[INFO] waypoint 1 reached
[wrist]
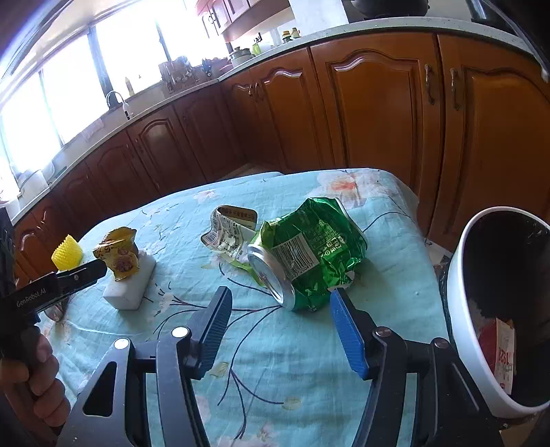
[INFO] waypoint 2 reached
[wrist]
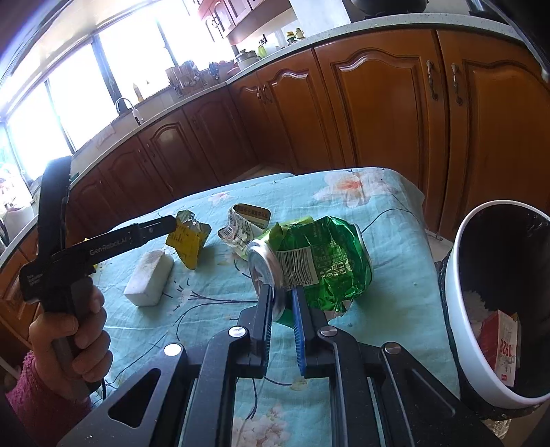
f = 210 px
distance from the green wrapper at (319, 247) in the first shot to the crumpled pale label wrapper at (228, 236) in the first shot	0.10 m.
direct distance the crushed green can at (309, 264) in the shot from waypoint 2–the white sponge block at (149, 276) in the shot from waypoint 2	0.21 m.
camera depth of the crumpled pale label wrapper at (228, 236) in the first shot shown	0.22 m.
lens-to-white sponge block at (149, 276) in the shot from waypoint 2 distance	0.22 m.
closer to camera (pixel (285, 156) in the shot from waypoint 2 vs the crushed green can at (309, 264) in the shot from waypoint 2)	The crushed green can at (309, 264) in the shot from waypoint 2.
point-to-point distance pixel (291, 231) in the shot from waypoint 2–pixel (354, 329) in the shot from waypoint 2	0.08 m.
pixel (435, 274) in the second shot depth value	0.14 m.
